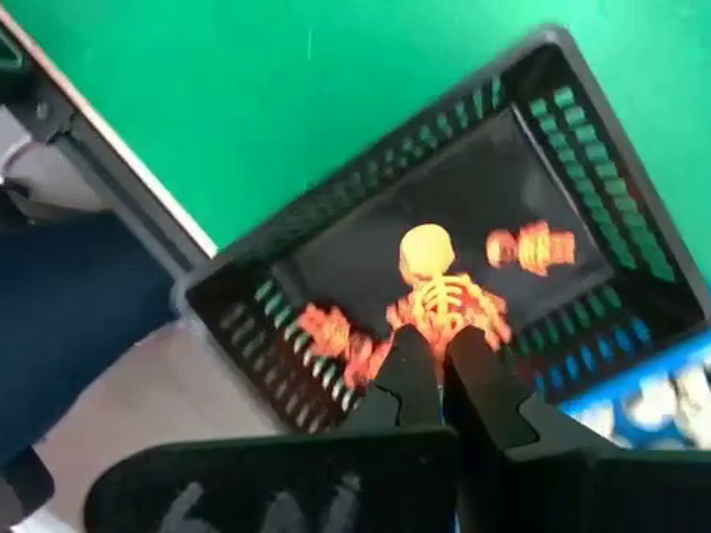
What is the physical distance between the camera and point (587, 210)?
18.1 cm

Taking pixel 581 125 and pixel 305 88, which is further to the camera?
pixel 305 88

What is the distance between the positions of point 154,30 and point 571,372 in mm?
214

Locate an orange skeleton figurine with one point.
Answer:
[436,289]

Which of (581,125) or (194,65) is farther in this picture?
(194,65)

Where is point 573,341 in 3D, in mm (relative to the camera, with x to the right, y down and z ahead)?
(87, 30, 183)

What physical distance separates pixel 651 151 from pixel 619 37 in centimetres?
4.6

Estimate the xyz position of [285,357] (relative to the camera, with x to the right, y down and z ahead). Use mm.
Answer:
(-28, 37, 198)

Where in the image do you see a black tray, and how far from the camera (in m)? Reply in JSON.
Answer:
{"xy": [578, 141], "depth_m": 0.154}

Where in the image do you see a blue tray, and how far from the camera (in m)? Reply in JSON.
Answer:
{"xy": [698, 393], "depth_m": 0.180}

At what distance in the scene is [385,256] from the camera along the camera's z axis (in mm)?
209

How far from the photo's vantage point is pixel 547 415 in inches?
2.53

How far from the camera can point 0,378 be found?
431 millimetres

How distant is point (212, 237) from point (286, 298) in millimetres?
43

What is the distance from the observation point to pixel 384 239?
207mm

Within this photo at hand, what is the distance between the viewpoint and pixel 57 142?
0.221 m

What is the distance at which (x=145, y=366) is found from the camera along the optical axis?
3.541 ft

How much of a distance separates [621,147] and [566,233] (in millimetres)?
60

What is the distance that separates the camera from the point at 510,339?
207 millimetres
